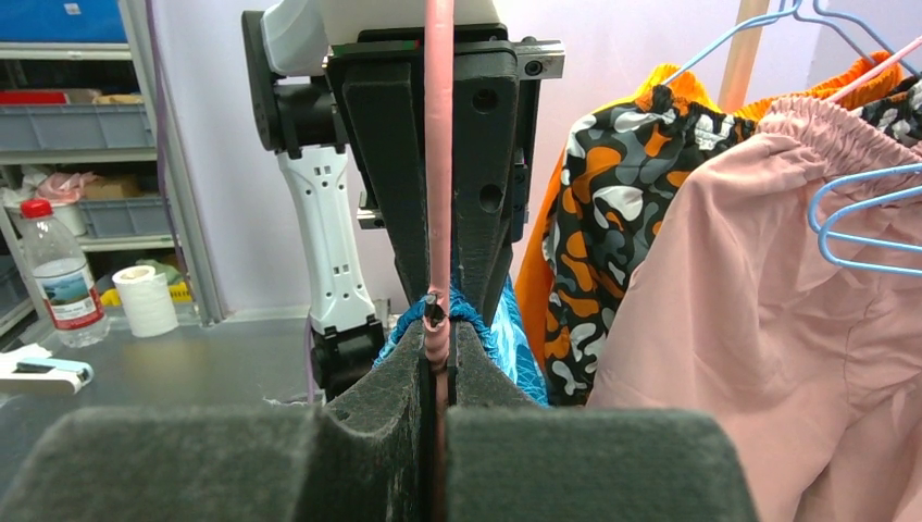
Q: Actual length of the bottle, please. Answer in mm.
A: 233
